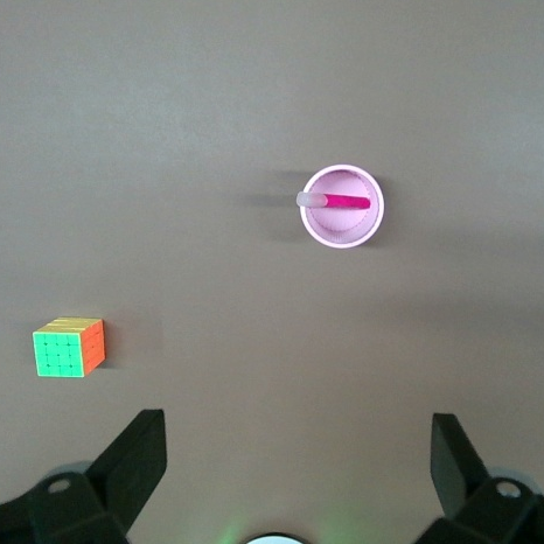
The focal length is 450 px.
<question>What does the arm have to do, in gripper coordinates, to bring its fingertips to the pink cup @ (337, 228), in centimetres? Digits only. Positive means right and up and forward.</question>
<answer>[2.4, 7.7, 42.9]</answer>
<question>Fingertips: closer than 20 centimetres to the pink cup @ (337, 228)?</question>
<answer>no</answer>
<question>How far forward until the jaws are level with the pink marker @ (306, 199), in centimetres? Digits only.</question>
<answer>32.3</answer>
